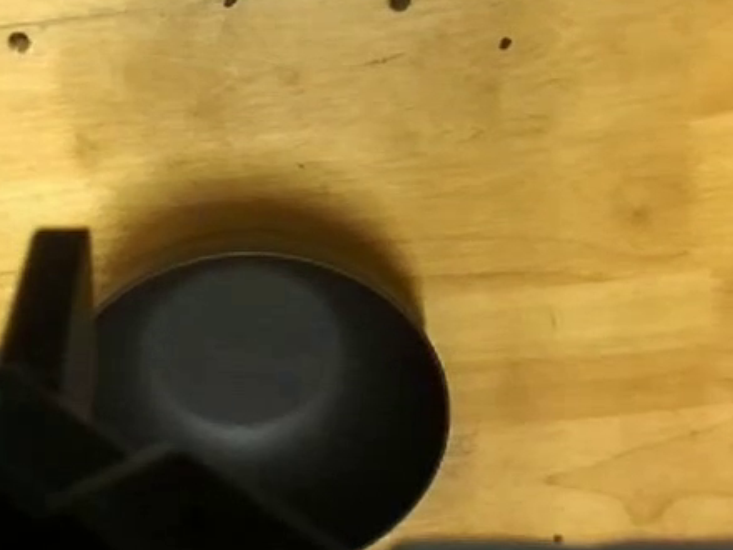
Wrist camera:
[request] From where this photo was taken, how far away is the point at [140, 425]?
[reply] 608 mm
[request] camera to the point at [294, 14] distance pls
[reply] 521 mm
[request] Estimate the distance from the camera to the point at [425, 122].
[reply] 550 mm
[request] camera to the point at [638, 85] distance pls
[reply] 552 mm
[request] From the camera's point of view, is the point at [339, 332] more than 1000 mm away? True or false?
[reply] false
